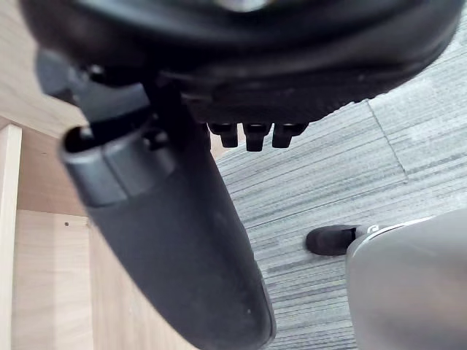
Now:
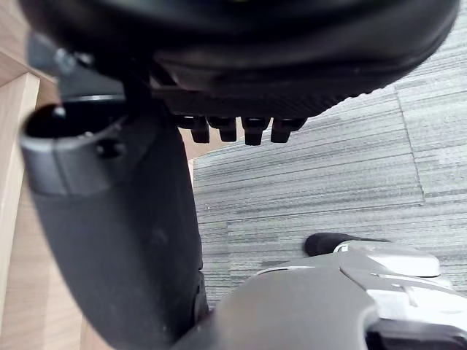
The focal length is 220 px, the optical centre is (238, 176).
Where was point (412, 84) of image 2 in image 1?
hidden
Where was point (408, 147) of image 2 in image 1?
[380, 132]
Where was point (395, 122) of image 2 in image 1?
[363, 111]
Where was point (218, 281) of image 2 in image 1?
hidden
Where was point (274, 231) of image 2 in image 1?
[273, 236]
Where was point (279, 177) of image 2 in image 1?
[268, 183]
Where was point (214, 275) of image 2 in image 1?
hidden
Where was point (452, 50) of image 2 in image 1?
hidden
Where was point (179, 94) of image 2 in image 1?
on the gripper
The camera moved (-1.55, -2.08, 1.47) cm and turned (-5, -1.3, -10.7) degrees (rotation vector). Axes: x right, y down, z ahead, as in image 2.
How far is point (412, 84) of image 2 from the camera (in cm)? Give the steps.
Match in image 1: hidden, so can't triangulate
Estimated depth: about 55.9 cm
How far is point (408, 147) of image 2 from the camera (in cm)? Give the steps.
Match in image 1: (380, 132)
Lens distortion: small
With the camera's turn undone = (380, 132) rotated by (5, 1.3, 10.7) degrees = (397, 140)
Shift in x = 397 - 408 = -11 px
Pixels from centre = 397 - 238 = 159 px
Depth = (focal length * move right - pixels from centre * move ahead) / shift = (220 * (-1.55) - 159 * 1.47) / (-11) = (-341 - 233.73) / (-11) = -574.73 / (-11) = 52.2 cm
